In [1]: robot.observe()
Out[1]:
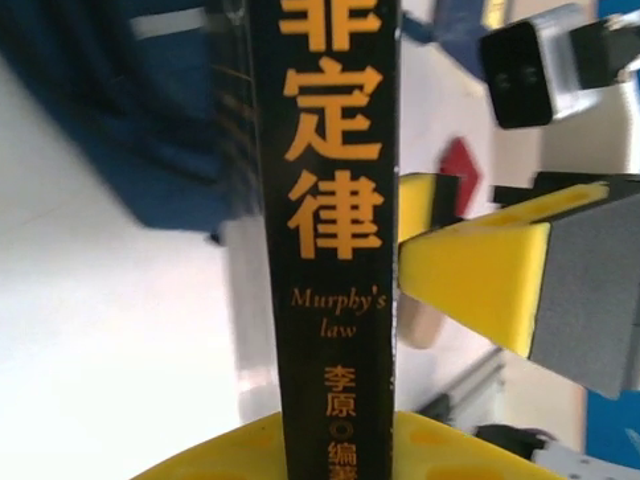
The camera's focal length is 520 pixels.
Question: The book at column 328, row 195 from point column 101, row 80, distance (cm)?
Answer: 24 cm

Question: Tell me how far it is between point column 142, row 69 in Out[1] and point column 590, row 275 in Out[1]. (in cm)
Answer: 22 cm

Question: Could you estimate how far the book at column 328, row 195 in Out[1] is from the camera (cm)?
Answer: 6 cm

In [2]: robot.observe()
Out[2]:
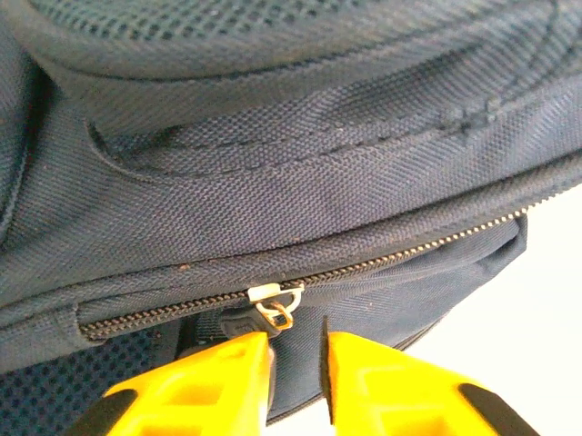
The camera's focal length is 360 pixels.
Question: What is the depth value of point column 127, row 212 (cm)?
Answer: 8 cm

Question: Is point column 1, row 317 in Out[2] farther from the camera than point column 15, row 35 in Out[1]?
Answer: no

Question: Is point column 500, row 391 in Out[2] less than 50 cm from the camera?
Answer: yes

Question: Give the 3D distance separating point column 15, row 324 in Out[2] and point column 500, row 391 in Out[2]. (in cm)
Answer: 27 cm

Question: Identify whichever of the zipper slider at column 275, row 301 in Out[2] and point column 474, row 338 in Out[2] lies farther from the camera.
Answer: point column 474, row 338 in Out[2]

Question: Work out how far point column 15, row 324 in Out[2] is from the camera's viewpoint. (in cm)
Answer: 9 cm

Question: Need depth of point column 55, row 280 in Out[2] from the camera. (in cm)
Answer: 8 cm

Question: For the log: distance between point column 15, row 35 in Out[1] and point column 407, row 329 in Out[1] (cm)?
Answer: 42 cm

